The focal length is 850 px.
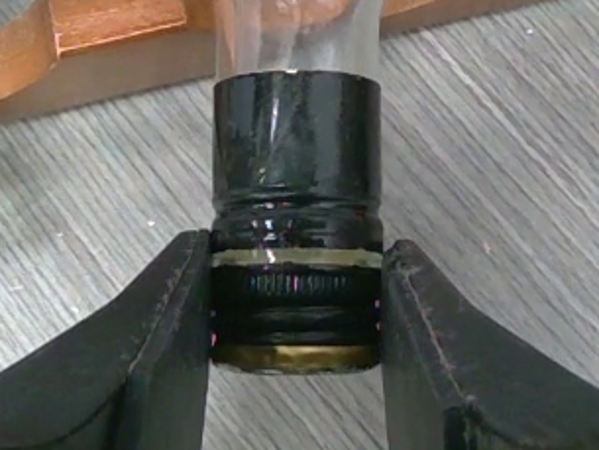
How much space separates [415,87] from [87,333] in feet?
0.406

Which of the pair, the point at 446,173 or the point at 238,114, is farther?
the point at 446,173

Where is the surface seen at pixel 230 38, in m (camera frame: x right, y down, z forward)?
(-0.011, -0.032, 0.142)

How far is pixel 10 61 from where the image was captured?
177 mm

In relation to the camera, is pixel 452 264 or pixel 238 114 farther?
pixel 452 264

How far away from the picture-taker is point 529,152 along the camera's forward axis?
20.2cm

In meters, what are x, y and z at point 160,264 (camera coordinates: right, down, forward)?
(-0.021, 0.006, 0.131)

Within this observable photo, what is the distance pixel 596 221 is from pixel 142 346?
5.34 inches

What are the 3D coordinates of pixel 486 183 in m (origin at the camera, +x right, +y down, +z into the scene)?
(0.044, -0.010, 0.201)

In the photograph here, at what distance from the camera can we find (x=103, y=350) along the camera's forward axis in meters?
0.095

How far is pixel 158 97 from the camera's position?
0.666 ft

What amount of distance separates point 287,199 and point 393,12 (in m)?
0.069

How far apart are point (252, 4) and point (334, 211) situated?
3.7cm

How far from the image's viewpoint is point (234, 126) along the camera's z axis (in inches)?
5.46

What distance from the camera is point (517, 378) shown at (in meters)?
0.087

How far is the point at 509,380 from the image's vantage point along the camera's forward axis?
86 millimetres

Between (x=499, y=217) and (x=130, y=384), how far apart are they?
0.431ft

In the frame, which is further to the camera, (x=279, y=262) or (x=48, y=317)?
(x=48, y=317)

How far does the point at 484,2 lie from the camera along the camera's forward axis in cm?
19.5

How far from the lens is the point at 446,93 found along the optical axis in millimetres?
203
